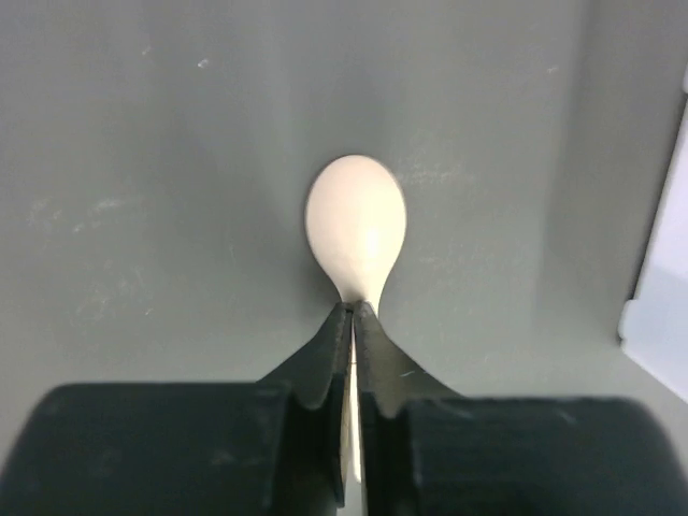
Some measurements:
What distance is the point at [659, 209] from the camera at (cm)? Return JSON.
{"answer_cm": 16.4}
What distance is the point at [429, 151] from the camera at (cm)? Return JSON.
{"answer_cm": 13.8}
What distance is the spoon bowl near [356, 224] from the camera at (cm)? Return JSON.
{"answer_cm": 13.4}
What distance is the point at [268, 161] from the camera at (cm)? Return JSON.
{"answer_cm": 12.9}
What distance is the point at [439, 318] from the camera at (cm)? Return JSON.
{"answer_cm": 16.4}
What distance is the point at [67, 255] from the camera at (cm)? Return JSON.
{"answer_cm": 12.7}
